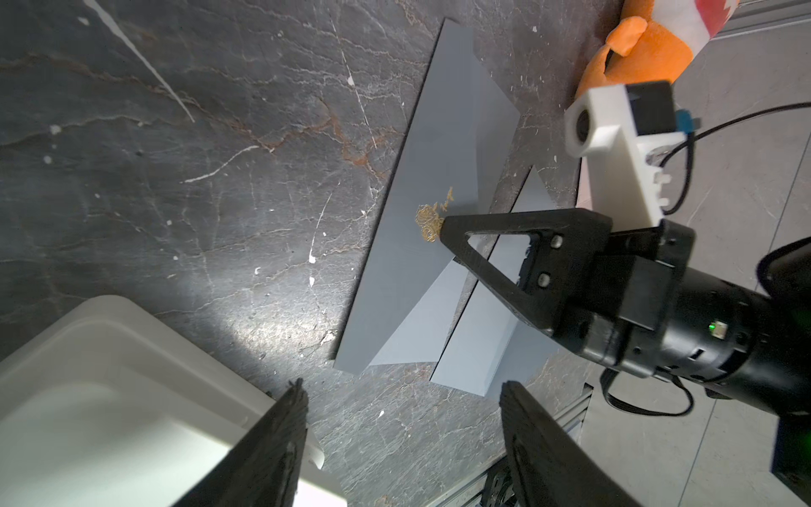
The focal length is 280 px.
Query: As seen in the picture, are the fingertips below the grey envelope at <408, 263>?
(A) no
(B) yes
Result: B
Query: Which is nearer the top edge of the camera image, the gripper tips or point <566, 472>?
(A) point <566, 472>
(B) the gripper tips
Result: B
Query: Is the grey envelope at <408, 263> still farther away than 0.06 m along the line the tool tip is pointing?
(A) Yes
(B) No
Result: A
